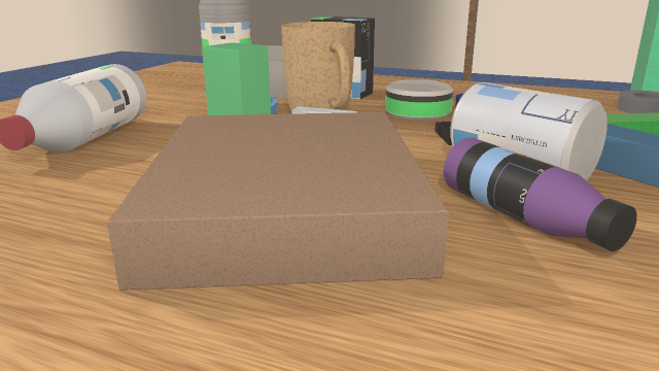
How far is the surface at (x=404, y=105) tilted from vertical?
0 degrees

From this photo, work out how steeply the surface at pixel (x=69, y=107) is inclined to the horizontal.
67 degrees

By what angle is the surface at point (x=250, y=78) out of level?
90 degrees

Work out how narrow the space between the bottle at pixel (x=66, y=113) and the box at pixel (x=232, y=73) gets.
10.2 cm

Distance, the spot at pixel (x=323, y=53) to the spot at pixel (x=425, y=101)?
13.7 cm

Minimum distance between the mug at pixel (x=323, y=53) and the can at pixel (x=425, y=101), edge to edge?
4.6 cm

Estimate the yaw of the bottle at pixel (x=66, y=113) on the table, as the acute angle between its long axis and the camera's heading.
11 degrees

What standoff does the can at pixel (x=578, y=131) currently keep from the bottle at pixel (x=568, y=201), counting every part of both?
1.4 cm

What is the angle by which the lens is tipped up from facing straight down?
68 degrees

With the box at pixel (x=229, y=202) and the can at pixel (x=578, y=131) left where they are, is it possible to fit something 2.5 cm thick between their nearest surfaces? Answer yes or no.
yes

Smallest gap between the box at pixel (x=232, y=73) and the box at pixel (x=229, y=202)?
3.1 cm

